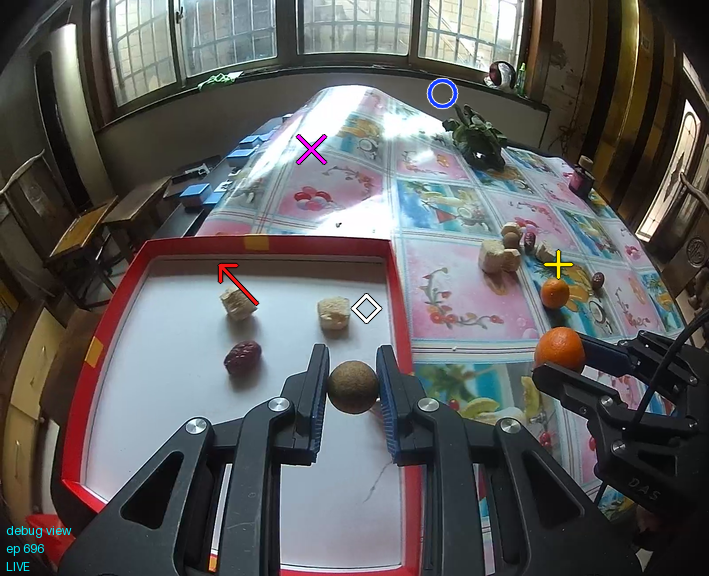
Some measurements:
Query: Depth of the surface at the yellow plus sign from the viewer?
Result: 28.1 cm.
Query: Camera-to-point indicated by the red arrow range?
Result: 25.1 cm.
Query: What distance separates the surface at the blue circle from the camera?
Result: 101.7 cm.
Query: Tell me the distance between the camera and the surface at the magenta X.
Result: 36.6 cm.
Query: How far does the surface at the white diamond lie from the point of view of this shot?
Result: 23.0 cm.
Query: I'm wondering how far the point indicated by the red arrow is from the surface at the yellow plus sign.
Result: 40.4 cm.
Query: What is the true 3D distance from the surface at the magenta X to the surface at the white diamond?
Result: 27.2 cm.
